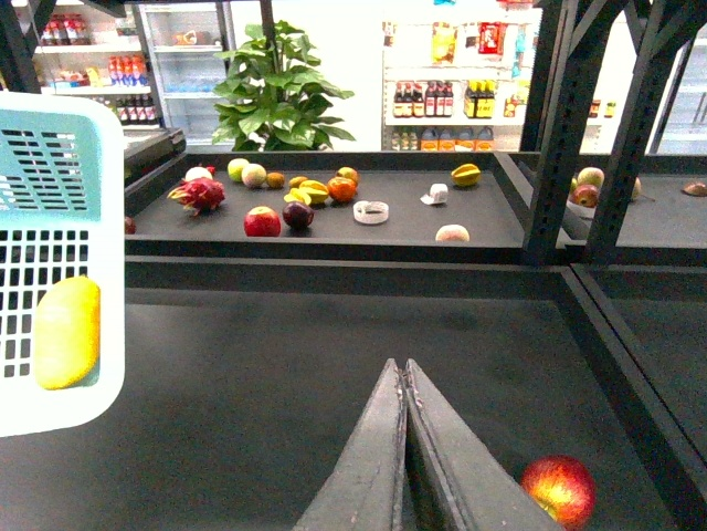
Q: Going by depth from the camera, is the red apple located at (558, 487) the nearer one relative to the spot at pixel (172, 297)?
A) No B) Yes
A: B
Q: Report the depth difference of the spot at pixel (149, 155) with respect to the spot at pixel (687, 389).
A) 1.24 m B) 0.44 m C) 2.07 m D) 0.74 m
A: D
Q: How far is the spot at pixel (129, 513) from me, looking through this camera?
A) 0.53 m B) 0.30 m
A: A
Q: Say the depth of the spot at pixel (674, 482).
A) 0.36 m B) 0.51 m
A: B
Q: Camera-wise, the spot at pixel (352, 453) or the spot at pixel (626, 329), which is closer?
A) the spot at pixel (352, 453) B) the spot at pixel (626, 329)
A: A
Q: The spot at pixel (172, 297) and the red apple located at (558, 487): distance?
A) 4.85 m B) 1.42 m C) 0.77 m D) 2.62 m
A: C
